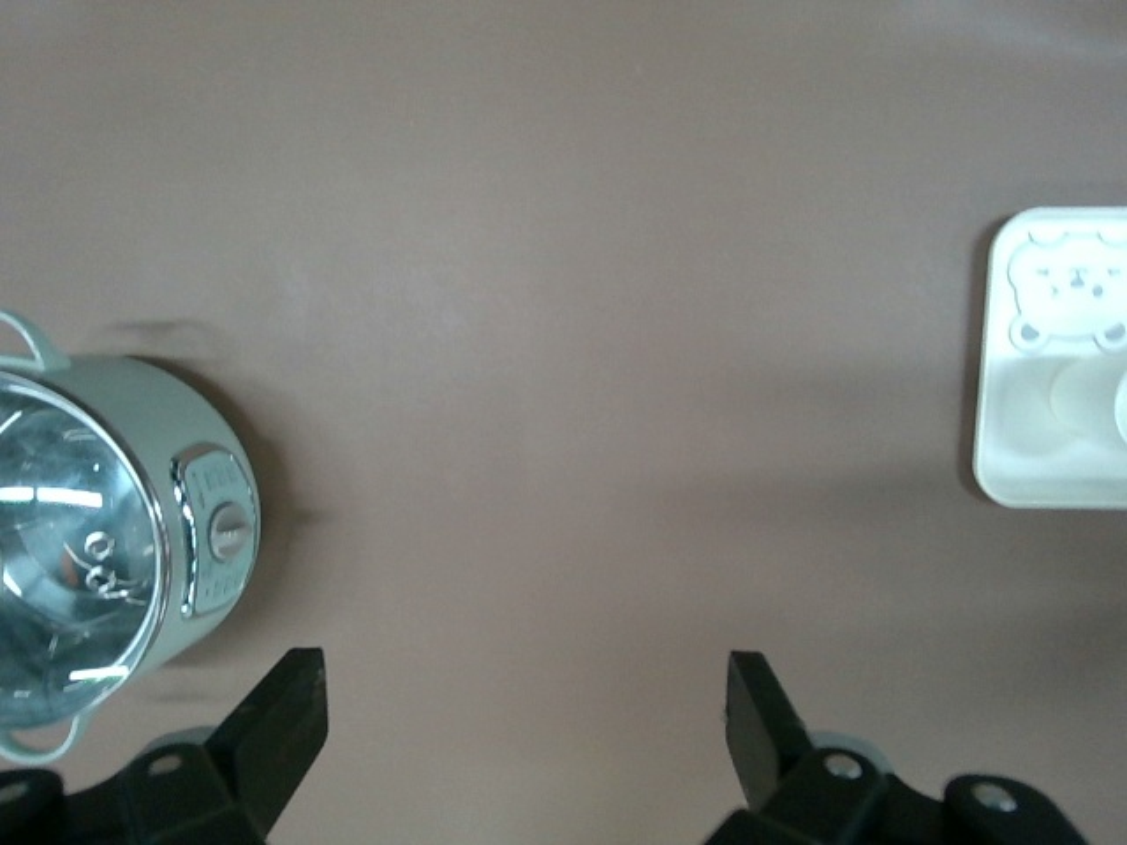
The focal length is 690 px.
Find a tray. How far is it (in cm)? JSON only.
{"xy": [1038, 423], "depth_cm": 52.0}
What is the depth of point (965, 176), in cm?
50.5
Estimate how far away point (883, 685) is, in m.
0.554
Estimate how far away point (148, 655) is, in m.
0.447
